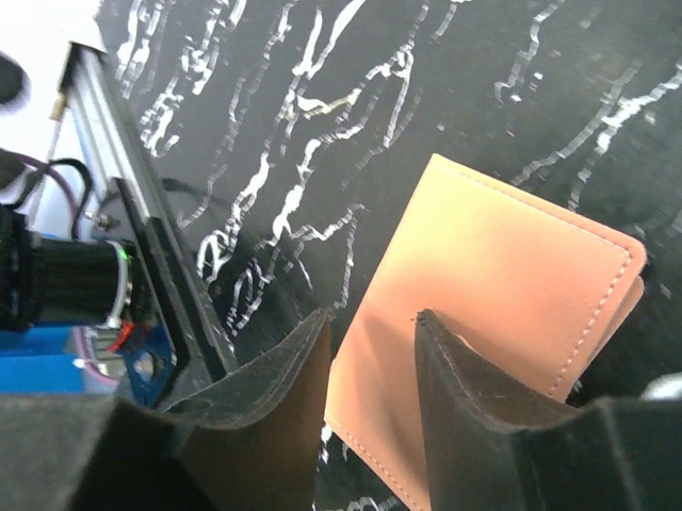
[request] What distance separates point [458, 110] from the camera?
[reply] 6.4 inches
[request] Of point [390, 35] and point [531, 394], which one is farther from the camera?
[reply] Point [390, 35]
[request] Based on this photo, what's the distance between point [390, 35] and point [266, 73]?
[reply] 3.5 inches
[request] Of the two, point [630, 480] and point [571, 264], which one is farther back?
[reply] Point [571, 264]
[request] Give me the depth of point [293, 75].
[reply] 9.3 inches
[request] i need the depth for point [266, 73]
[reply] 10.1 inches
